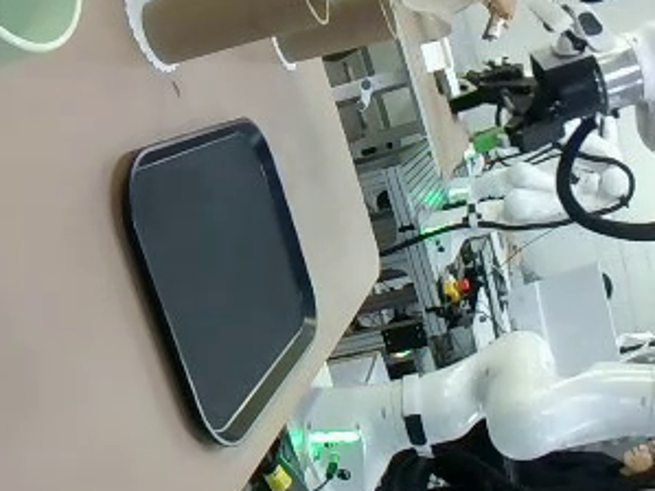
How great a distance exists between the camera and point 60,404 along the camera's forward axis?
47.6 centimetres

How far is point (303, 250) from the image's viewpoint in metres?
0.99

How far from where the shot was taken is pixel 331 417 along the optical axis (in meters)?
1.20

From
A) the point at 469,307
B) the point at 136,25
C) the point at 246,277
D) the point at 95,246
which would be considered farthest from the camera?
the point at 469,307

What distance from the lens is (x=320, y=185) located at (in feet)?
3.66

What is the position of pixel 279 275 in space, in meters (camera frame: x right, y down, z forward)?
(-0.053, 0.033, 0.878)

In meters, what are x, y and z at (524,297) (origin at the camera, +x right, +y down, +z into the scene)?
(0.708, 0.183, 2.787)

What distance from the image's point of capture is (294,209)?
1.00 metres

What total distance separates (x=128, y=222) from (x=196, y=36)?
0.20 metres

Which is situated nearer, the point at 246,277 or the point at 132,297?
the point at 132,297

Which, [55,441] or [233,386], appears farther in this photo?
[233,386]

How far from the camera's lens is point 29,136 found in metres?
0.50

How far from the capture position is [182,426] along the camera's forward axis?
620 mm

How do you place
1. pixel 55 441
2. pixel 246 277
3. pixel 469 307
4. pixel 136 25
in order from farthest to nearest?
1. pixel 469 307
2. pixel 246 277
3. pixel 136 25
4. pixel 55 441

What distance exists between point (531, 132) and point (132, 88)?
1.483 ft

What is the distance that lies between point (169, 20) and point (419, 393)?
706 millimetres

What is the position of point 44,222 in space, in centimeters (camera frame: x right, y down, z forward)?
(-18.6, -1.6, 50.2)

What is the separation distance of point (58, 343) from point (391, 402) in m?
0.76

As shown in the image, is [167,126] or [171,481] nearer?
[171,481]

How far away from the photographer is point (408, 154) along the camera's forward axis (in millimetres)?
2871

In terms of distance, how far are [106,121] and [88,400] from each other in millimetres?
222

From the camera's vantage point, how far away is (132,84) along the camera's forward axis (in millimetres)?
655

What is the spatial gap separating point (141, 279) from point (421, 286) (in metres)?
1.97
